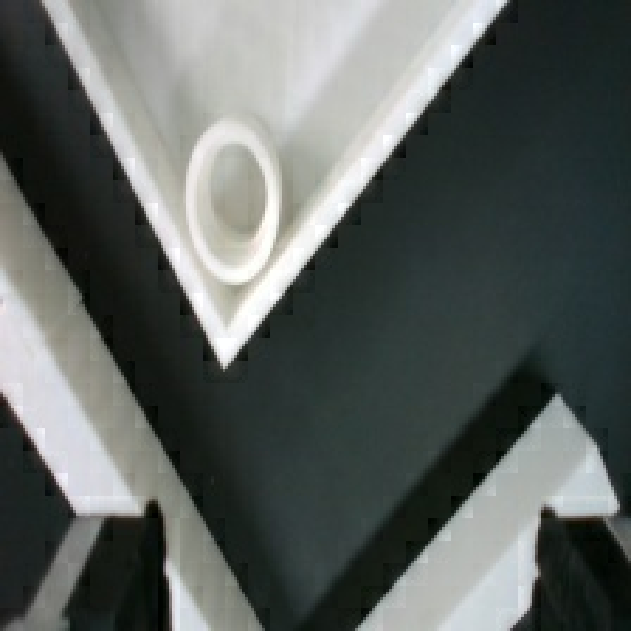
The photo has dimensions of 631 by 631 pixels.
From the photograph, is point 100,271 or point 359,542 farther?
point 359,542

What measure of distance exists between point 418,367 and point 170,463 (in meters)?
0.115

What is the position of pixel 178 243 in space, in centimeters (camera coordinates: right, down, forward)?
(-5.0, -1.3, 15.7)

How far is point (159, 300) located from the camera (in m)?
0.191

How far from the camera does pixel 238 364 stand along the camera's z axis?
7.75 inches

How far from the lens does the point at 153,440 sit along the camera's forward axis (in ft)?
0.653

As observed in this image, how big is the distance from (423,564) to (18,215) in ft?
0.631

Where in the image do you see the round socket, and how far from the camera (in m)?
(232, 204), 0.182 m

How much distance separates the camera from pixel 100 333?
0.194m

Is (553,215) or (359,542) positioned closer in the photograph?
(553,215)

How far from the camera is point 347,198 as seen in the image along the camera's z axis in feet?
0.513

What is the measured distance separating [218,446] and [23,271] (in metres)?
0.086

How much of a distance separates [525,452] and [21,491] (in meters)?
0.227

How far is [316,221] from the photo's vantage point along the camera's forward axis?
0.516 feet

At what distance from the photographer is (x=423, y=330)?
0.198 meters

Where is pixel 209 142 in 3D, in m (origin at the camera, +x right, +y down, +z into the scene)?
(-0.038, -0.032, 0.152)

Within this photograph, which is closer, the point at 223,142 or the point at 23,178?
the point at 223,142

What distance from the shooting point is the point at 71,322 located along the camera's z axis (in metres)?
0.183
